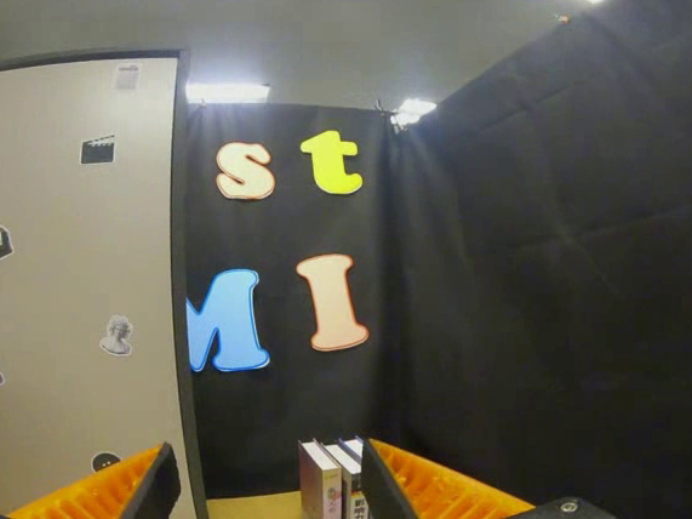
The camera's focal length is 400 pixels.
Out of the surface at (239,144) and the surface at (61,391), the one further from the camera is the surface at (239,144).
The photo places the surface at (436,365) at a depth of 0.939 meters.
Of the surface at (490,175) and the surface at (560,469), the camera is farther from the surface at (490,175).
From the lens, the surface at (419,181) is about 1.081 meters away.
Relative to the camera, the surface at (303,289) sits at a depth of 1.102 meters.
Going straight from the surface at (560,469) to the surface at (436,365) covers 0.450 meters.
